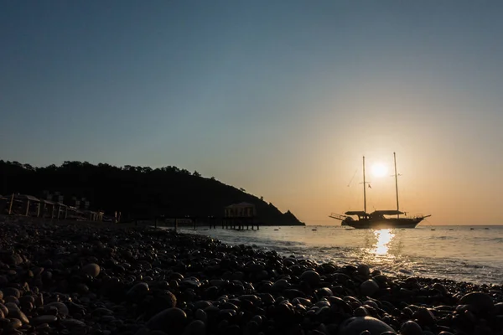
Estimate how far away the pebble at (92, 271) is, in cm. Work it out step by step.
Opposite edges: (82, 270), (100, 270)
Physical span ~ 32.7 cm
Apparent span = 100 - 82 = 18 px
Focal length ~ 370 px
Distance from the camera = focal length * physical span / apparent span = 370 * 32.7 / 18 = 672.2 cm
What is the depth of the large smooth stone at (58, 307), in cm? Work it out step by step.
Opposite edges: (48, 303), (68, 314)
Physical span ~ 27.2 cm
Apparent span = sqrt((68 - 48)**2 + (314 - 303)**2) = 23 px
Distance from the camera = focal length * physical span / apparent span = 370 * 27.2 / 23 = 437.6 cm
